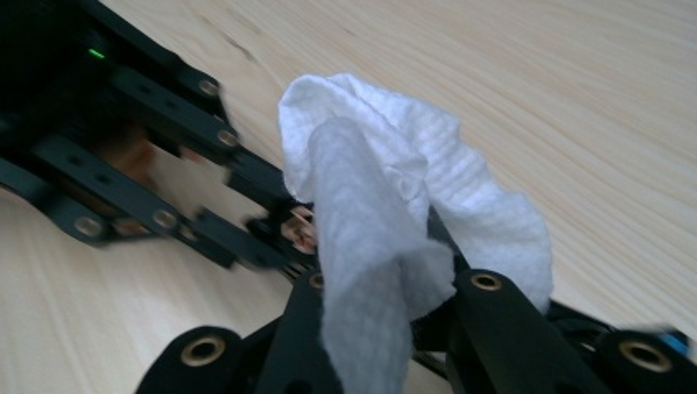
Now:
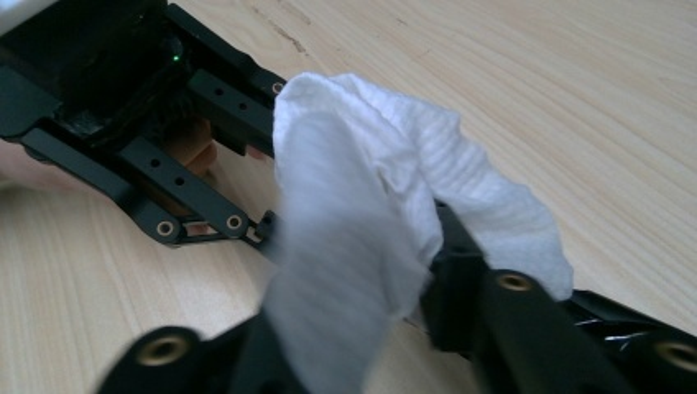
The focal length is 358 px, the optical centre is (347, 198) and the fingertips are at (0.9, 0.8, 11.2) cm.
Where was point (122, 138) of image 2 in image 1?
[35, 135]
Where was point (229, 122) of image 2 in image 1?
[159, 121]
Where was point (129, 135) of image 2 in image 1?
[43, 132]
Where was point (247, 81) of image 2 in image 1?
[174, 79]
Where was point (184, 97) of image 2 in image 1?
[107, 95]
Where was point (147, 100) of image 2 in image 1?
[60, 96]
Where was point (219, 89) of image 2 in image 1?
[145, 87]
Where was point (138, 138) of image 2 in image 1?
[55, 135]
